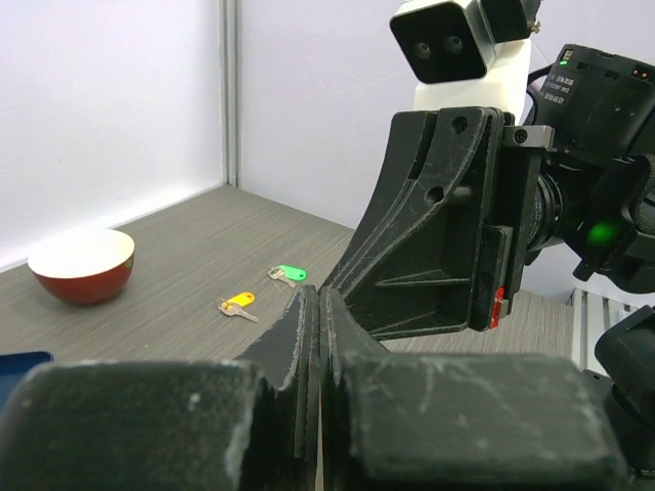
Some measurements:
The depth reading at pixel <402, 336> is 0.177 m.
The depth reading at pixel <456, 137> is 0.169 m.
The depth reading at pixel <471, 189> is 0.172 m.
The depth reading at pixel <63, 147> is 0.589 m.
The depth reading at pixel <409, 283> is 0.172 m.
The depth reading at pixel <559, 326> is 0.562 m.
